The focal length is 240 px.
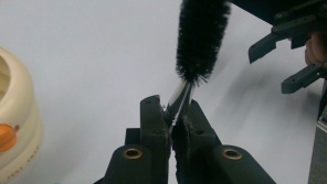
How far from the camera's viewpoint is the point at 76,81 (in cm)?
30.1

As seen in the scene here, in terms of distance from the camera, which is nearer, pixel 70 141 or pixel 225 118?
pixel 70 141

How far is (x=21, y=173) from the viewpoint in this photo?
21.9 cm

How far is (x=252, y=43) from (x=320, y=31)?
0.552ft

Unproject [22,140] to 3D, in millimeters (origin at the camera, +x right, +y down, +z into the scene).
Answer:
(-113, 39, 183)

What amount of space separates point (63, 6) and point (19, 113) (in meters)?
0.272

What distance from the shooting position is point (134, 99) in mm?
312

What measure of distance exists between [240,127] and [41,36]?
0.305 meters

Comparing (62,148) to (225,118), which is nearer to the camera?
(62,148)

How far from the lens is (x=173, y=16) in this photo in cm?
45.0

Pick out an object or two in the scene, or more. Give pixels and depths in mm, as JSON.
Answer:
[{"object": "black bristle brush", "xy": [204, 20], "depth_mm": 68}]

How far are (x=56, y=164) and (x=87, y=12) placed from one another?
254mm

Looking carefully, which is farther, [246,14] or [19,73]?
[246,14]

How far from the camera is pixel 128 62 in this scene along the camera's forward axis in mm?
348

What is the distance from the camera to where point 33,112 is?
194 millimetres

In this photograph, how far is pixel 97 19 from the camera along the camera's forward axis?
384mm

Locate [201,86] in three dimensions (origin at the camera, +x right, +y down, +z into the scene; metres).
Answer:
(0.056, -0.008, 0.364)

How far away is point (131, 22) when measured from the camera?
0.402 m
